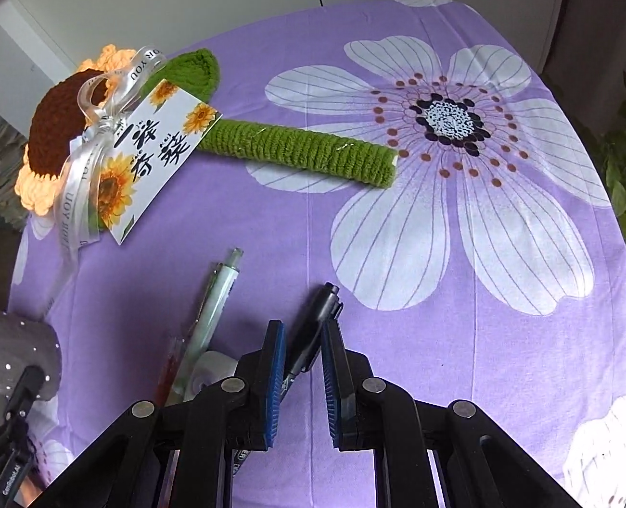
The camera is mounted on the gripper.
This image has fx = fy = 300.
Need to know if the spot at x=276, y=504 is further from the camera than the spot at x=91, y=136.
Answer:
no
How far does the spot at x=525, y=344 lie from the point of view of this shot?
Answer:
11.2 centimeters
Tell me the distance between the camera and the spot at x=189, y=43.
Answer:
43.5 centimeters
